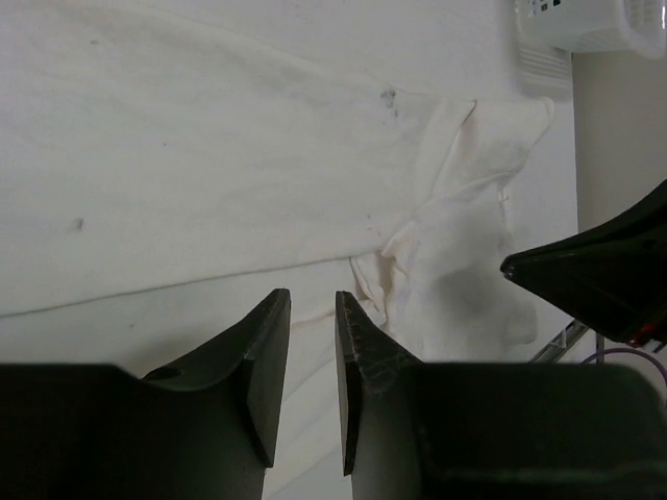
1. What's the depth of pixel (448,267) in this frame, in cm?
~36.0 centimetres
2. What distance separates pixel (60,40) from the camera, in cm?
~15.9 centimetres
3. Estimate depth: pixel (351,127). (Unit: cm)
~27.3 centimetres
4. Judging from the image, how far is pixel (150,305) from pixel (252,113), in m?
~0.113 metres
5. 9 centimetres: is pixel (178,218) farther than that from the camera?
Yes
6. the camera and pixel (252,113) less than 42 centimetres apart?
Yes
